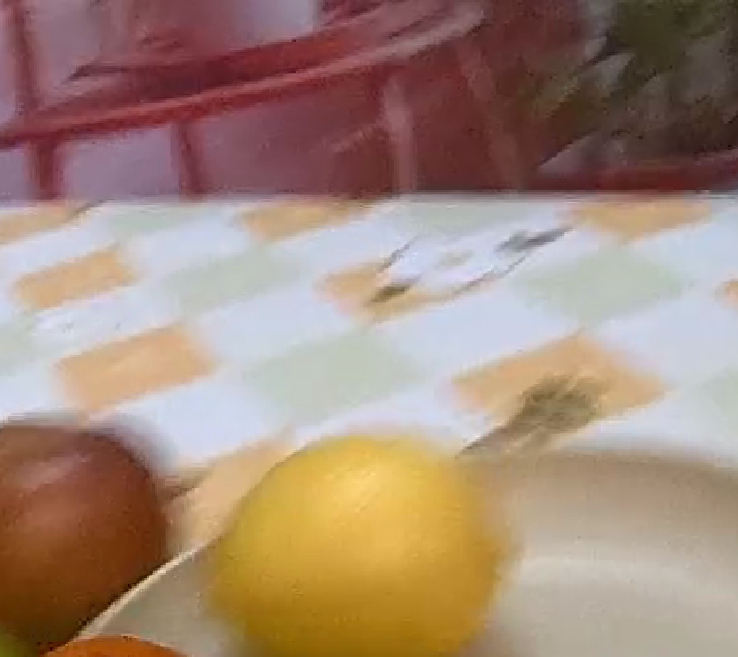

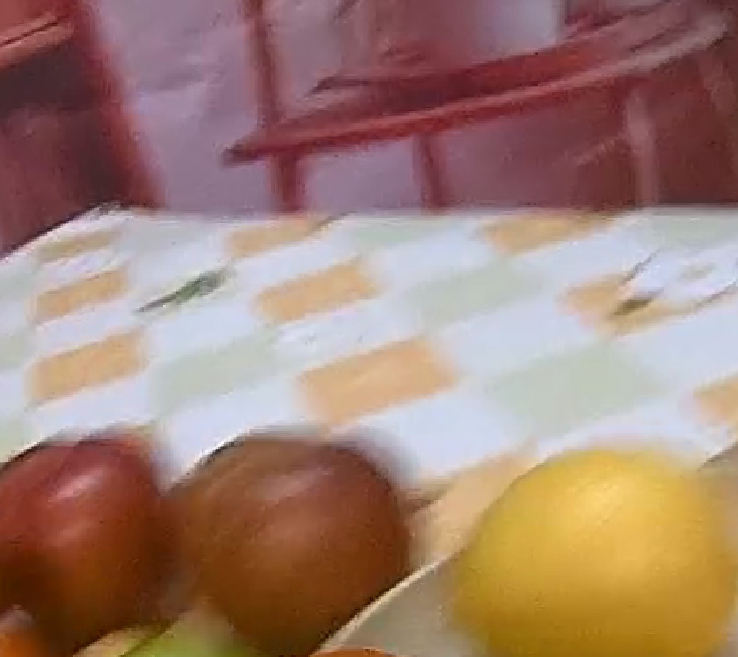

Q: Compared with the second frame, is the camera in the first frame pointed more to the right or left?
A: Right
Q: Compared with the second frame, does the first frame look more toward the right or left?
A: Right
